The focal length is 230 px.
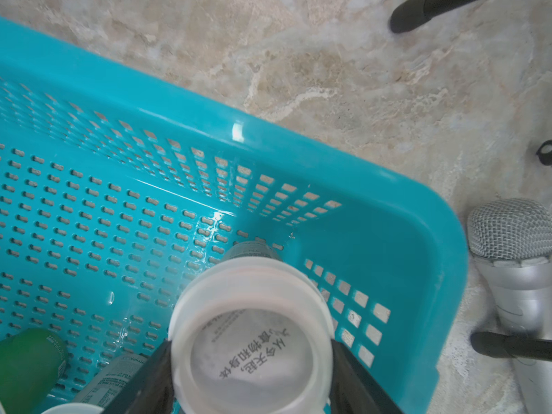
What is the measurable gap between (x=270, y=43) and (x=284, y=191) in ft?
0.449

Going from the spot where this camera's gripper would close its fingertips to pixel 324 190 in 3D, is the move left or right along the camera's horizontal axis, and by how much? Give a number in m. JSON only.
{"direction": "right", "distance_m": 0.029}

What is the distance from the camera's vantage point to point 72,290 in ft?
0.563

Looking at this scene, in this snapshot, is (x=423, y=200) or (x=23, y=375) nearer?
(x=423, y=200)

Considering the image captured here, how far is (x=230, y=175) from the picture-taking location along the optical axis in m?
0.115

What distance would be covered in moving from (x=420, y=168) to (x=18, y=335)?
0.347 m

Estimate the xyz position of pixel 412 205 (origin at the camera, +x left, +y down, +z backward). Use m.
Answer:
(-0.051, 0.000, -0.095)

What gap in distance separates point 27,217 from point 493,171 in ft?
1.268

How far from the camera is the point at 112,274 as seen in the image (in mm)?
177

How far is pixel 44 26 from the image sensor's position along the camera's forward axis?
167 mm

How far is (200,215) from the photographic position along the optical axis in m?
0.184

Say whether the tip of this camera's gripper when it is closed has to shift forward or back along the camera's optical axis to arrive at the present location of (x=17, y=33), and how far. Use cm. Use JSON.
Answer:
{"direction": "back", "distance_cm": 1.8}

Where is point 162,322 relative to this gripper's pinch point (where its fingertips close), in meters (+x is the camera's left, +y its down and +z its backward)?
(0.086, 0.036, -0.090)

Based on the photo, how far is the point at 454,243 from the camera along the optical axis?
98mm

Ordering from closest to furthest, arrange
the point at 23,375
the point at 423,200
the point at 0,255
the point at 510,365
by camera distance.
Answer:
the point at 423,200, the point at 23,375, the point at 0,255, the point at 510,365

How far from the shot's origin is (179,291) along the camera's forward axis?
18.3 cm

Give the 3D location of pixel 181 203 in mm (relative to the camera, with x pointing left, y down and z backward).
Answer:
(78, -2, -182)

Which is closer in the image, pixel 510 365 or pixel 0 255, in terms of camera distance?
pixel 0 255

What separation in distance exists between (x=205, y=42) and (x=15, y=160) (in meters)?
0.173

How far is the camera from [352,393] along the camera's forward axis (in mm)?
72

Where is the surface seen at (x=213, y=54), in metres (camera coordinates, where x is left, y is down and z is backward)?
(0.050, -0.112, -0.185)

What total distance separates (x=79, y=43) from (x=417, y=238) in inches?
10.10

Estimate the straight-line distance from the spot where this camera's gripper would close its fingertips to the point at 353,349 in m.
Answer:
0.062

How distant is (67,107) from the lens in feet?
0.310

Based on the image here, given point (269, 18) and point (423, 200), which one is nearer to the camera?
point (423, 200)

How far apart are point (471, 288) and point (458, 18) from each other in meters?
0.209

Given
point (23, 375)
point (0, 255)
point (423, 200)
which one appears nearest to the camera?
point (423, 200)
